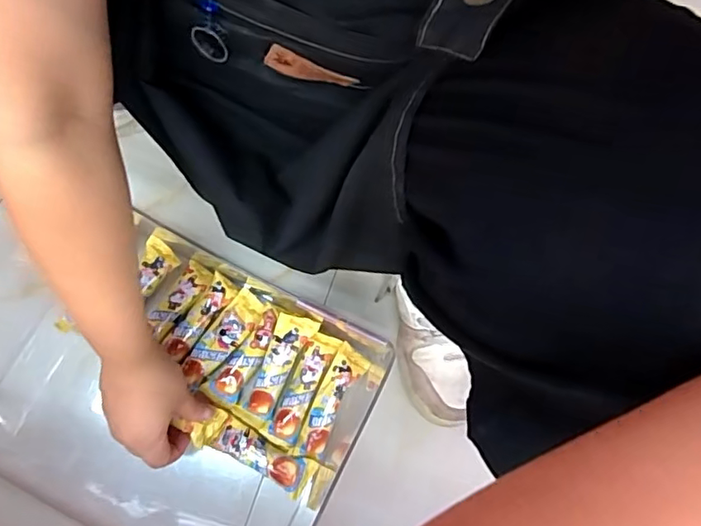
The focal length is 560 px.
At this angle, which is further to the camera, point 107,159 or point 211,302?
point 211,302

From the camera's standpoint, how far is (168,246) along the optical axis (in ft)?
1.765

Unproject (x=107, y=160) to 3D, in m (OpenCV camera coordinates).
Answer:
(-0.144, -0.060, 0.323)

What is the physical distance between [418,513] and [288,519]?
4.72 inches

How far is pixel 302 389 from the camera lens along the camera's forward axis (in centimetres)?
50.9

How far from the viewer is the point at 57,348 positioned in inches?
21.37

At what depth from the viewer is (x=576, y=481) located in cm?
12.8

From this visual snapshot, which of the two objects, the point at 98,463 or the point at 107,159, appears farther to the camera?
the point at 98,463

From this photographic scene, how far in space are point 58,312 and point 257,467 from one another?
0.829 feet

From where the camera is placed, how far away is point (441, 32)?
0.862ft

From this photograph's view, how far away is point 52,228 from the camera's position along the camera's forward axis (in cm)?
31.1

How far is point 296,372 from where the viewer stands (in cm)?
52.1

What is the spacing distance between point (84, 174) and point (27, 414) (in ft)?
1.093

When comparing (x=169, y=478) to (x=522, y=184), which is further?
(x=169, y=478)

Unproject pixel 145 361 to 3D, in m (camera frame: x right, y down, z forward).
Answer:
(-0.155, 0.075, 0.414)

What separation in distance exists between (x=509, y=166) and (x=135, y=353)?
29.0 cm

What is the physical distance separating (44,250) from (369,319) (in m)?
0.323

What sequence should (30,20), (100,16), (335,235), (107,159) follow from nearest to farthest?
(30,20) < (100,16) < (107,159) < (335,235)

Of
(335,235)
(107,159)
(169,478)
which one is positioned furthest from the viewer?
(169,478)

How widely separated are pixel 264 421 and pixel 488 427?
23.7 cm

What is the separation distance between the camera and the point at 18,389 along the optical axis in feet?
1.721

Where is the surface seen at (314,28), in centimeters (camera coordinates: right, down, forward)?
(-2.0, -12.8, 30.4)

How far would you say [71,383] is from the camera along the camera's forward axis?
1.786ft
